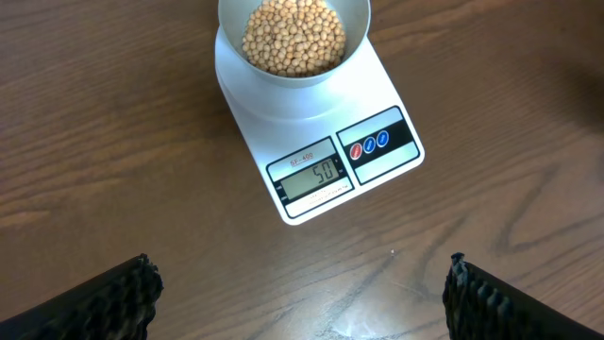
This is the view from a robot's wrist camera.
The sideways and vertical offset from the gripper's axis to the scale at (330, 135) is 2.5cm to the right and 2.5cm down.
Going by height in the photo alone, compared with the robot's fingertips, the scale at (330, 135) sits higher.
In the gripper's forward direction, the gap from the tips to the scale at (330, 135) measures 20.3cm.
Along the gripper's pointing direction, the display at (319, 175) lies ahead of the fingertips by 18.4cm.
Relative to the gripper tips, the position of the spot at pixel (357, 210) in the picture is higher.
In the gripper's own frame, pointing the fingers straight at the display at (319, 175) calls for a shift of 1.4cm to the right and 5.7cm down.
